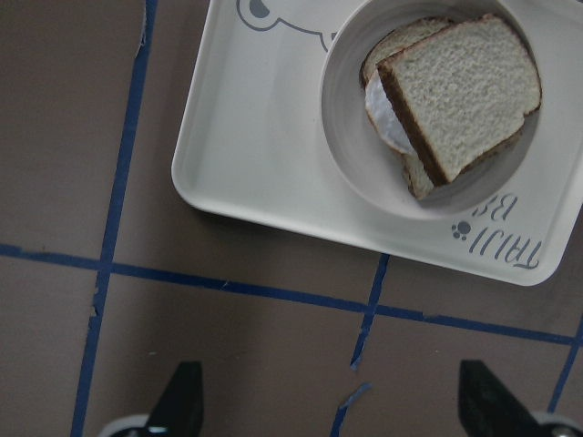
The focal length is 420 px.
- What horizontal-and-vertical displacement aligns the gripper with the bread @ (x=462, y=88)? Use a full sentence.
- To face the bread @ (x=462, y=88) head-on, the hand should translate 112 millimetres right and 138 millimetres up.
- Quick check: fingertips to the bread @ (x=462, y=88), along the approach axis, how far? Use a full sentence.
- In the pointing direction, the distance still to close between the jaws and the bread @ (x=462, y=88) is 166 millimetres.
